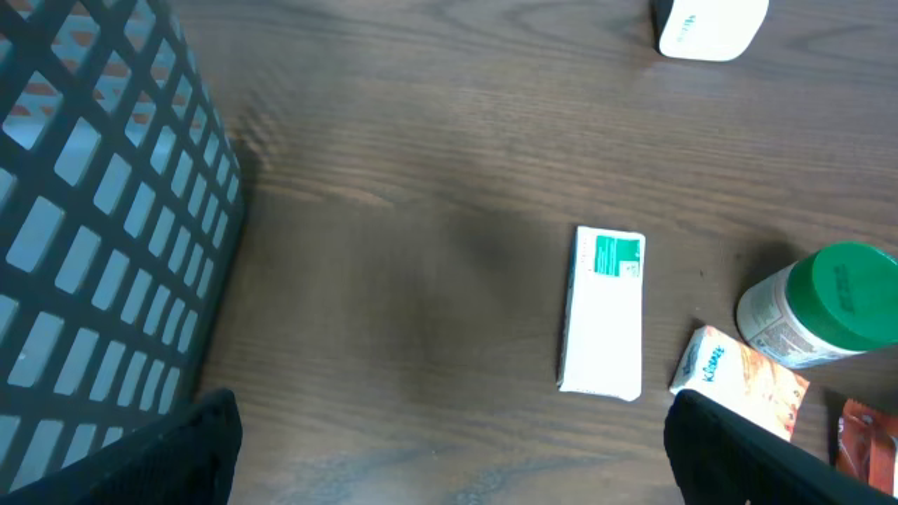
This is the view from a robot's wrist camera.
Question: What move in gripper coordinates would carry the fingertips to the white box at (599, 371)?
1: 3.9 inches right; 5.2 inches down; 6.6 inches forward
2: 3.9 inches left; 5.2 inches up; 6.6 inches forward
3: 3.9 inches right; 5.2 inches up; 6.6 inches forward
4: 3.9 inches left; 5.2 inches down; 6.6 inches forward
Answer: 1

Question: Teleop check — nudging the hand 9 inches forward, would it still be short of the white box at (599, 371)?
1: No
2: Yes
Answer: 1

